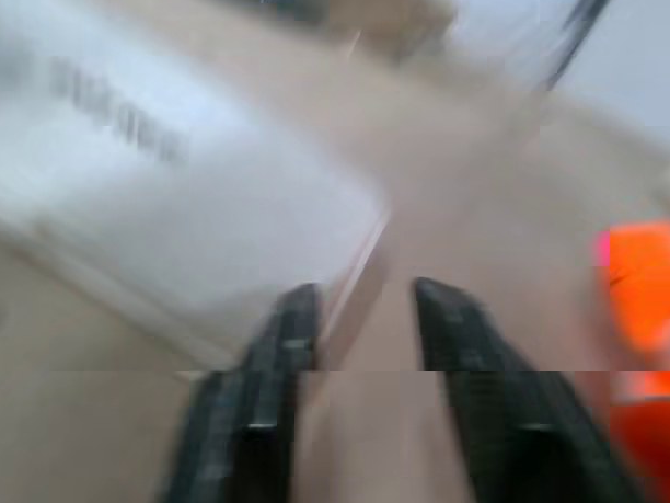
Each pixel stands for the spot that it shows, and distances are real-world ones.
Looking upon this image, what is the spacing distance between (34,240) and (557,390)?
13.6 cm

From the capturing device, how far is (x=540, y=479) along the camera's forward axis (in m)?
0.067

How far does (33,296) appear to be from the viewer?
0.120 m

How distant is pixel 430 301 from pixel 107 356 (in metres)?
0.086

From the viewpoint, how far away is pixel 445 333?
84 millimetres

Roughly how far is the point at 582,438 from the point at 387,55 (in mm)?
439

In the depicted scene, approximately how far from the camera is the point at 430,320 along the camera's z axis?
0.300 feet

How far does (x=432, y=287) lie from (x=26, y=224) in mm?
113

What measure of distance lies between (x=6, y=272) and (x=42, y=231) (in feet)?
0.053

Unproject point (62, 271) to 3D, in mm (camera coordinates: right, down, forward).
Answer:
(-80, 6, 124)

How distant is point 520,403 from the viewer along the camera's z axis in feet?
0.223

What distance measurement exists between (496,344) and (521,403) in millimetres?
13

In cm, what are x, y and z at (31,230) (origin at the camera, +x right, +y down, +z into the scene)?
(-8.7, -0.6, 12.1)

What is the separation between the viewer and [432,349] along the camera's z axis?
0.090 m

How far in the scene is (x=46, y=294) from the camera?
12.1cm

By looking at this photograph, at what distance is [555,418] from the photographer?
65 millimetres

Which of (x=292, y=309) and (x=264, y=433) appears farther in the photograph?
(x=292, y=309)

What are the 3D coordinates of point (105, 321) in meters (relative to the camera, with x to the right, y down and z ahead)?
(-0.065, 0.020, 0.120)

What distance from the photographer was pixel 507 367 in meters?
0.074
